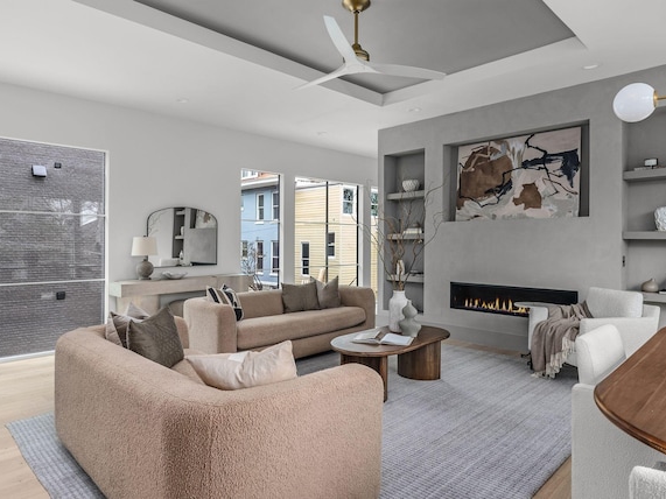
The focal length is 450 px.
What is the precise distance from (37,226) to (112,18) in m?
2.64

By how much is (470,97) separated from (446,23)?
1475 millimetres

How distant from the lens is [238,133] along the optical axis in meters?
6.43

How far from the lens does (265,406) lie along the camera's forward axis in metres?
1.54

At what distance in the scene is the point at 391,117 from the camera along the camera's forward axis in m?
5.79

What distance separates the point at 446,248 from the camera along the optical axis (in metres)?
5.69

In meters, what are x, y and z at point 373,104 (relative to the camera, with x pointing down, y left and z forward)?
(-1.70, -0.48, 5.26)

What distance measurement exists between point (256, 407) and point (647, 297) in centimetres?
416

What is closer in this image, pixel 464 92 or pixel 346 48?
pixel 346 48

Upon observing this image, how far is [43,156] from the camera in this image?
4.87 m

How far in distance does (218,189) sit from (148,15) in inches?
119

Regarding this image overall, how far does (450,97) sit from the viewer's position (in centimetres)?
498

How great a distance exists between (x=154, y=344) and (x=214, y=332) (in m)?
1.52

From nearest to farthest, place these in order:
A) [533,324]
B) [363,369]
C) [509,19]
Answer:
[363,369] < [509,19] < [533,324]

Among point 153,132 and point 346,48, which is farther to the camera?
point 153,132

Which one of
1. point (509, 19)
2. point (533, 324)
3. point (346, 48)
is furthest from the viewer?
point (533, 324)

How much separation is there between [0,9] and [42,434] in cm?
282

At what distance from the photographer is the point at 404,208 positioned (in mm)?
6575

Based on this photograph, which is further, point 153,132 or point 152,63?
point 153,132

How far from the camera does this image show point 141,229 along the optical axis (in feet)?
18.0

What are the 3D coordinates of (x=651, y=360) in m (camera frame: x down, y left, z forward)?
(0.43, -1.22, 1.69)

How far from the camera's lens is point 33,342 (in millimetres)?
4873

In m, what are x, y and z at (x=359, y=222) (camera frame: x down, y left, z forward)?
(-0.51, -0.51, 8.40)
